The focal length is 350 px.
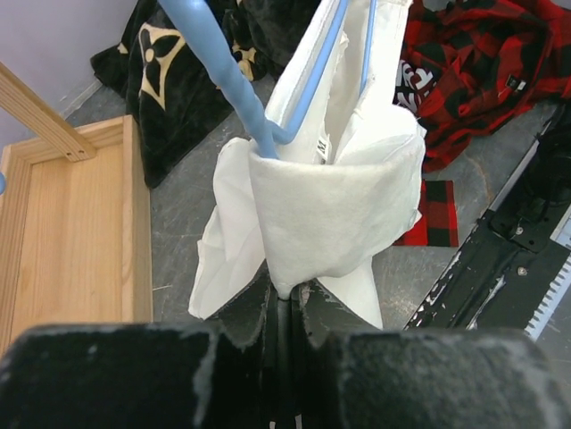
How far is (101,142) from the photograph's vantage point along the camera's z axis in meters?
0.61

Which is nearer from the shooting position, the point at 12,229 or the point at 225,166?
the point at 225,166

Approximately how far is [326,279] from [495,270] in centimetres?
42.5

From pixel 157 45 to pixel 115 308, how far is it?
0.41 m

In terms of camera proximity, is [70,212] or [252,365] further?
[70,212]

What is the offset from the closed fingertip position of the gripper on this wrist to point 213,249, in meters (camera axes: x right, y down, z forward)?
(-0.112, 0.034, 0.366)

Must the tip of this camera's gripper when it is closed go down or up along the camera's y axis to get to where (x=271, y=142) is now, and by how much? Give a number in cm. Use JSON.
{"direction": "up", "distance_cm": 3.8}

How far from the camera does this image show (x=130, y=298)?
46.0 cm

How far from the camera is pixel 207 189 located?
22.20 inches

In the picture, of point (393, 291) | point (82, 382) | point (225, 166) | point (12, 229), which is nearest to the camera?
point (82, 382)

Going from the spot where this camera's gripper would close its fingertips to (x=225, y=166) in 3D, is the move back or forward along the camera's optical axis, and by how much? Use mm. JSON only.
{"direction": "forward", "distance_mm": 355}

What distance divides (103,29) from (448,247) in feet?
2.31

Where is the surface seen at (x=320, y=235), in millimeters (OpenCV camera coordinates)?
(9, 6, 103)

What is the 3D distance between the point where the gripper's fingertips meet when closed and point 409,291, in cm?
36.1

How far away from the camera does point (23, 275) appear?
54.8 centimetres

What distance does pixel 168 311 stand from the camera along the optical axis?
1.636 ft

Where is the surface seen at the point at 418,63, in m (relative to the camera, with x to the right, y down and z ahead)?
(0.174, -0.206, 0.472)

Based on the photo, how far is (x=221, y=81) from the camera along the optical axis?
7.3 centimetres

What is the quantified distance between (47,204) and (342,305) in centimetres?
66.4

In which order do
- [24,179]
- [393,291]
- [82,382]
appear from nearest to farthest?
[82,382] < [393,291] < [24,179]

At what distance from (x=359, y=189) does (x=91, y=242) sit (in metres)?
0.57

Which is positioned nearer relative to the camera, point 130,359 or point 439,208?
point 130,359

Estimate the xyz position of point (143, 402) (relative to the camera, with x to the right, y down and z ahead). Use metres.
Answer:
(-0.013, 0.016, 0.030)

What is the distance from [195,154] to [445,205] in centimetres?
40.5

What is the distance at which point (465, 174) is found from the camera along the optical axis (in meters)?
0.51

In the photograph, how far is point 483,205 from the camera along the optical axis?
0.49 metres

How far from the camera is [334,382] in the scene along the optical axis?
32 millimetres
